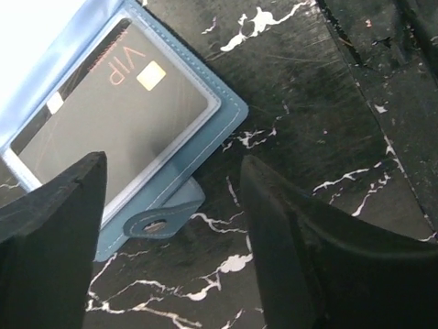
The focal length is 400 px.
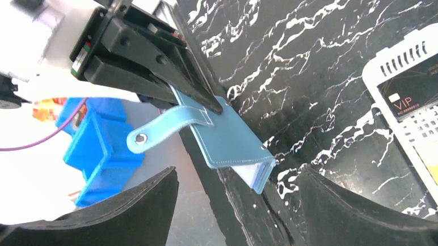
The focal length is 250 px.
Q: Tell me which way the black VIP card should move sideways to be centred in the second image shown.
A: left
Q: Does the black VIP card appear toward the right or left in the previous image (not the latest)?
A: left
